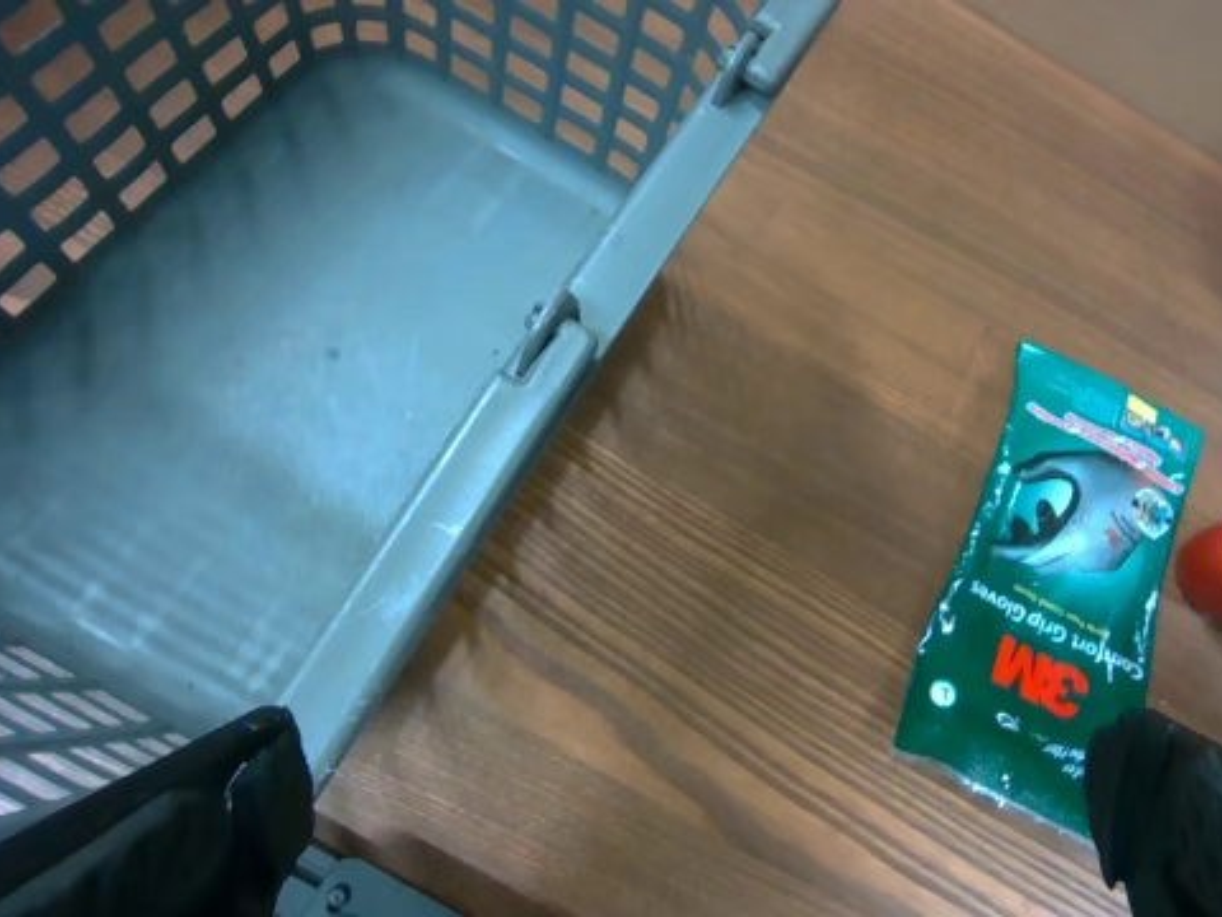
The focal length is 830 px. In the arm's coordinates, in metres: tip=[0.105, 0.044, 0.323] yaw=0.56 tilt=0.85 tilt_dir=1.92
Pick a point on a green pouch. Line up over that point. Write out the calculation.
Green pouch: pixel (1039, 640)
Where the gripper would land: (543, 772)
Offset right in the picture ≈ 0.274 m
Offset up in the picture ≈ 0.075 m
Picture right, in the arm's axes = (cos(yaw), sin(yaw)) = (cos(0.56), sin(0.56)) = (0.847, 0.531)
Picture up, in the arm's axes = (-sin(yaw), cos(yaw)) = (-0.531, 0.847)
Move = offset right × picture right + offset up × picture up = 0.274 × (0.847, 0.531) + 0.075 × (-0.531, 0.847) = (0.192, 0.209) m
Target = tip + move = (0.105, 0.044) + (0.192, 0.209) = (0.297, 0.253) m
Length of the move = √(0.192² + 0.209²) = 0.284 m
Lined up to begin with (within 0.02 m)? 0.284 ≥ 0.02, so no
